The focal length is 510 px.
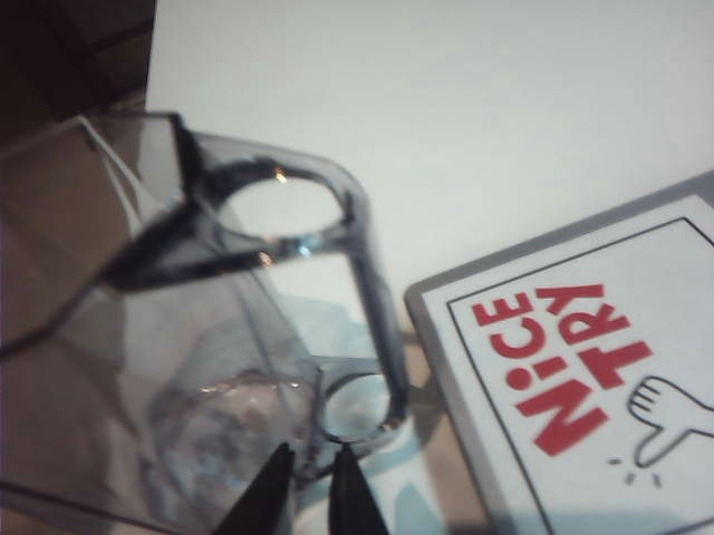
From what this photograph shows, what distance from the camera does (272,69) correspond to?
37.9cm

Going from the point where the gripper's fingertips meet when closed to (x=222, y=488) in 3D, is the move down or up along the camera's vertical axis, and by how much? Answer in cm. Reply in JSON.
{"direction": "down", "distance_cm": 3.2}

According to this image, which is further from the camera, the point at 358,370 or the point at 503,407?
the point at 358,370

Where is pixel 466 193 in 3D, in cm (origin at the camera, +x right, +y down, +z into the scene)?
(4.5, -3.2, 22.2)

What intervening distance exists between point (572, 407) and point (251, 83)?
32.9 centimetres

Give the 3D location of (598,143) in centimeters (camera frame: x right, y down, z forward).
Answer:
(10.1, -5.3, 22.0)

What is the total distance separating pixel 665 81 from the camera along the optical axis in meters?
0.236

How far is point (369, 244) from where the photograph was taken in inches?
8.36

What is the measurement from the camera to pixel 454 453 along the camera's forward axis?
14.6 cm

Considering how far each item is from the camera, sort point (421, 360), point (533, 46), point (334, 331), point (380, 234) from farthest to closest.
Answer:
point (533, 46) > point (380, 234) > point (334, 331) > point (421, 360)

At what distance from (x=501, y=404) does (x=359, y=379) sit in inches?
2.15

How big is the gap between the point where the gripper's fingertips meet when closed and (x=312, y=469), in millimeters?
58

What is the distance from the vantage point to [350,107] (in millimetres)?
305

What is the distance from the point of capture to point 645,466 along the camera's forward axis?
11.2 centimetres

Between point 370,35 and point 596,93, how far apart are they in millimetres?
186

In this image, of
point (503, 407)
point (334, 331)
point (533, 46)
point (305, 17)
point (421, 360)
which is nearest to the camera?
point (503, 407)

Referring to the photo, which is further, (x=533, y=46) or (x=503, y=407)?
(x=533, y=46)

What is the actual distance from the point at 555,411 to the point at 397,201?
0.129m

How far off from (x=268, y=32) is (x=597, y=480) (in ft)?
1.404

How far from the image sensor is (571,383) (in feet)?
0.425

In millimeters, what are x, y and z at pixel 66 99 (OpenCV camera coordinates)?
(-1331, -746, 2283)

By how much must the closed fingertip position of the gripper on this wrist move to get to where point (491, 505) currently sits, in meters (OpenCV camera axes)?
(0.038, 0.018, 0.022)

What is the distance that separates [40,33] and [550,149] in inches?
99.21

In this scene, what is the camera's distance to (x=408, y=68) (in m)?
0.318

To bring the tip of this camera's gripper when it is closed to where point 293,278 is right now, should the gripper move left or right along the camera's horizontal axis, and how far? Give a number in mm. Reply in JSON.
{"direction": "left", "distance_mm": 21}

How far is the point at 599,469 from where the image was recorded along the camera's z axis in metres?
0.114

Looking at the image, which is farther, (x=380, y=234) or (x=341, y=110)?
(x=341, y=110)
